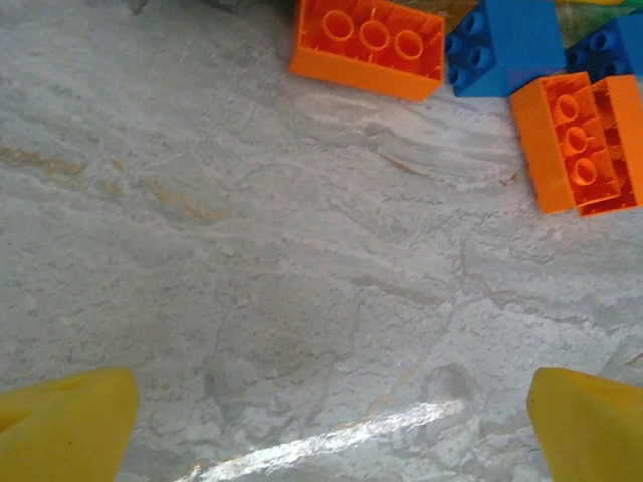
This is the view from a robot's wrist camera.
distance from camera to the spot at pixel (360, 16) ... 16 cm
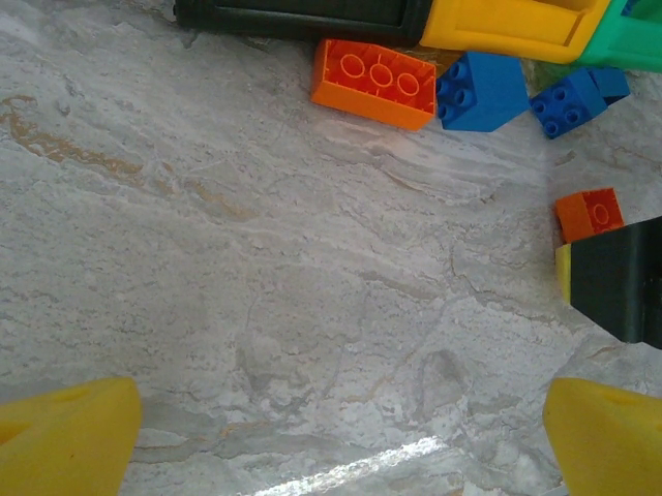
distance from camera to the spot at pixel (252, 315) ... 18 cm
